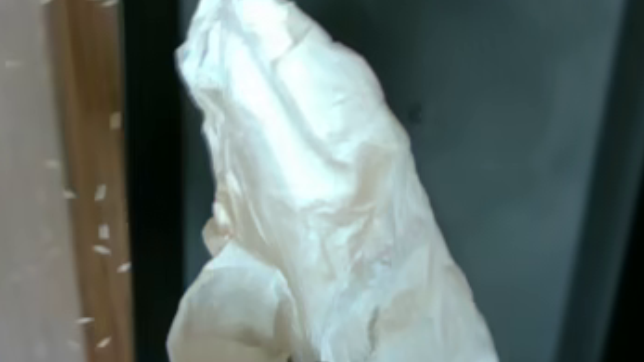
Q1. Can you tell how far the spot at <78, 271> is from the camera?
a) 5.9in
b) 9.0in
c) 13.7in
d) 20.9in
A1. b

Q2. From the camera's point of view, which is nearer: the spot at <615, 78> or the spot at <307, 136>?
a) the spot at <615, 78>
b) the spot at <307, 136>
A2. b

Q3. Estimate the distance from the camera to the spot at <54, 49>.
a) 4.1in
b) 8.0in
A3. b

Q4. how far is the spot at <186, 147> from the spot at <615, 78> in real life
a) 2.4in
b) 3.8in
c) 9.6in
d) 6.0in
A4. d

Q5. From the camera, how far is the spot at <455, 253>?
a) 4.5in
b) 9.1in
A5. b

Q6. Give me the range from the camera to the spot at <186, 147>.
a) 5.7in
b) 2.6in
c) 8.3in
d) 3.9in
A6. c

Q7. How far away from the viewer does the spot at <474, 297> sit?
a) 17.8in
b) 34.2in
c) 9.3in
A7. c

